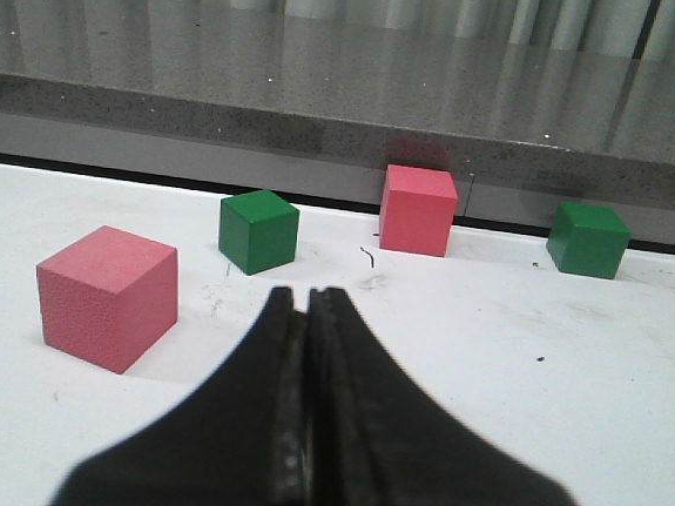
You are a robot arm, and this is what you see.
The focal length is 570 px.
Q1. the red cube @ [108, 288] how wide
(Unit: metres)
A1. 0.093 m wide.

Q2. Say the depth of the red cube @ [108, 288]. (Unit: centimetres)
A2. Approximately 33.0 cm.

